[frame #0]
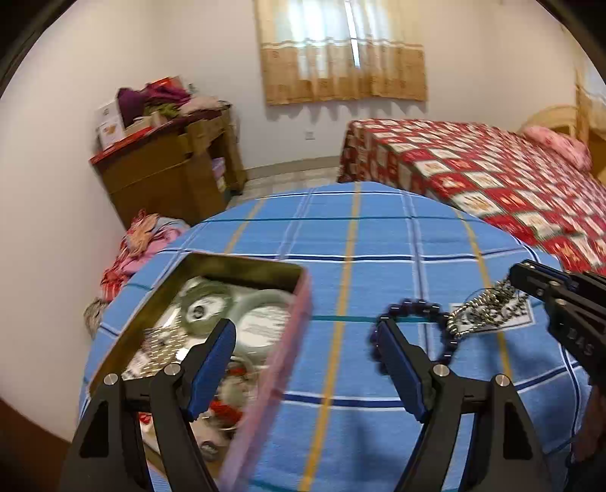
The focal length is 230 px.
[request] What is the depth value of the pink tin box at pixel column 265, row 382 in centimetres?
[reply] 12.8 cm
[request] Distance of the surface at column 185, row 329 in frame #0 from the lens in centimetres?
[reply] 20.7 cm
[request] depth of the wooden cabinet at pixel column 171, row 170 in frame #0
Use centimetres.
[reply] 93.9 cm
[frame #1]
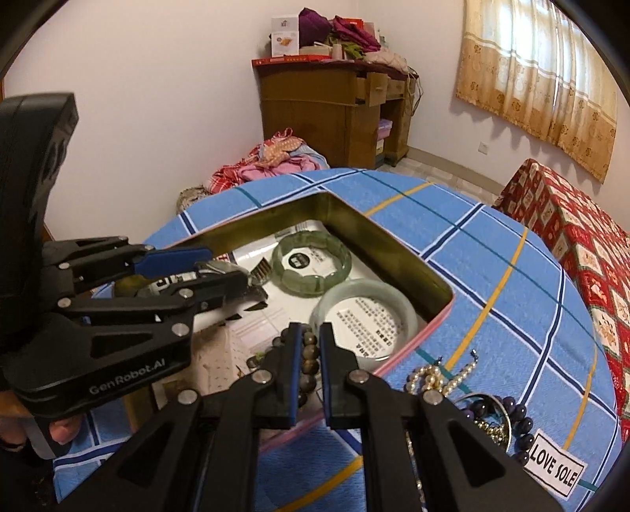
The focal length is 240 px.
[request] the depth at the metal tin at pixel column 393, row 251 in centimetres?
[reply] 16.9 cm
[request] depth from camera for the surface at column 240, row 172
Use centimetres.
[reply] 103.1 cm
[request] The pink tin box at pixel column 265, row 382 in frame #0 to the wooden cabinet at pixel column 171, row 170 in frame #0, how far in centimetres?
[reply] 115.1 cm
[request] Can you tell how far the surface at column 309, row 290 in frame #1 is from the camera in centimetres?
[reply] 18.0 cm
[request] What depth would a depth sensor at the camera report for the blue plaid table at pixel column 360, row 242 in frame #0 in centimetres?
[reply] 27.5 cm
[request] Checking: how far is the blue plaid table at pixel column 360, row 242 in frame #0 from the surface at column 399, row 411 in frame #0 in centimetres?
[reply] 19.3 cm
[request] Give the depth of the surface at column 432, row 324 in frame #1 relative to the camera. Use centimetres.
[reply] 11.7 cm
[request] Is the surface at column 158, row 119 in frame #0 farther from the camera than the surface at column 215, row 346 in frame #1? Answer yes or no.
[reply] yes
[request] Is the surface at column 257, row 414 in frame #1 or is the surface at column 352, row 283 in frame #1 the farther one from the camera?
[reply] the surface at column 352, row 283 in frame #1
